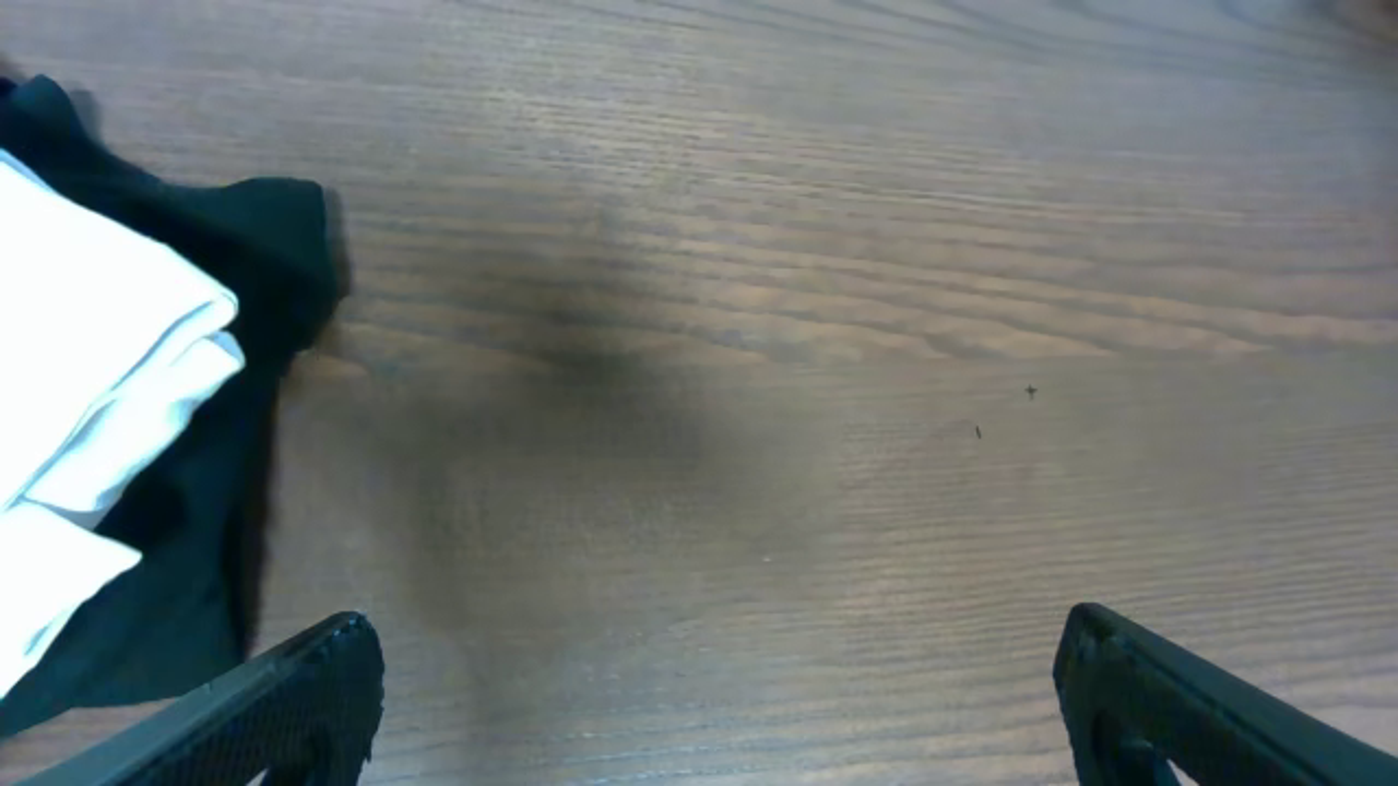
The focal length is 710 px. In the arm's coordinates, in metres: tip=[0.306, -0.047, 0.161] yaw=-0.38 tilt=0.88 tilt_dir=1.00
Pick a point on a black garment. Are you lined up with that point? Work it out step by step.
Black garment: at (153, 636)
Where the gripper would land if lowered vertically: (589, 672)
Gap right in the image ≈ -0.125 m
Gap up in the image ≈ 0.007 m
Image right, in the arm's axes = (cos(yaw), sin(yaw)) = (cos(-0.38), sin(-0.38)) = (0.929, -0.371)
Image up, in the arm's axes = (-sin(yaw), cos(yaw)) = (0.371, 0.929)
Move = gap right × image right + gap up × image up = -0.125 × (0.929, -0.371) + 0.007 × (0.371, 0.929) = (-0.114, 0.053) m
Target = tip + move = (0.306, -0.047) + (-0.114, 0.053) = (0.192, 0.006) m
Length of the move = √((-0.114)² + 0.053²) = 0.126 m
Lined up (within 0.02 m)? 0.126 ≥ 0.02, so no
